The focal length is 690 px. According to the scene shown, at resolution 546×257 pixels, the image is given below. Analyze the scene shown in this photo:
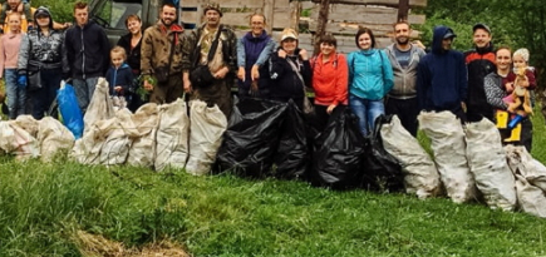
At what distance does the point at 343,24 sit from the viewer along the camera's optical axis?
810 cm

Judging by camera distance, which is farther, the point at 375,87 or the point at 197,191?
the point at 375,87

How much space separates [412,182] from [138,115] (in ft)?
7.91

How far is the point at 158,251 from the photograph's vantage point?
12.5ft

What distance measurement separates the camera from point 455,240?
4.47 m

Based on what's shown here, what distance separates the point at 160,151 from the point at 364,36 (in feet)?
6.95

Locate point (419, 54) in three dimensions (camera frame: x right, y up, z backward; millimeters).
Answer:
(1359, 687, -6572)

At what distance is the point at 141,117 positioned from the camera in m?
6.07

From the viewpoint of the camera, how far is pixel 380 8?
801 cm

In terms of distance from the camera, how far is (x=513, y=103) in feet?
20.2

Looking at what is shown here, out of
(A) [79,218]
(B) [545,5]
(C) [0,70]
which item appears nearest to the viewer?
(A) [79,218]

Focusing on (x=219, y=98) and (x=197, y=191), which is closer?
(x=197, y=191)

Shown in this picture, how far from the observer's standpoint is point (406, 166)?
18.6 ft

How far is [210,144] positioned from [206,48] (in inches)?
44.5

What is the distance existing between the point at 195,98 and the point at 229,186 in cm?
145

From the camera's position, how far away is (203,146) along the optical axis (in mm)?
5826

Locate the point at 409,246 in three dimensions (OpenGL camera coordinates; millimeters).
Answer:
(826, -716, -4246)

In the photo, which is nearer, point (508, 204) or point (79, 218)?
point (79, 218)

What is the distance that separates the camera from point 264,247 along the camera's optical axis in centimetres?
398

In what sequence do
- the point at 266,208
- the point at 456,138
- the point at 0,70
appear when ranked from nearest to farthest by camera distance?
the point at 266,208
the point at 456,138
the point at 0,70

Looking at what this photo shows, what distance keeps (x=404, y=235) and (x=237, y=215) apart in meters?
1.07

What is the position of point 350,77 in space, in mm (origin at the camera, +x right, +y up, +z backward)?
(702, 466, -6362)

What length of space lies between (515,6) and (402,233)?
10464 millimetres
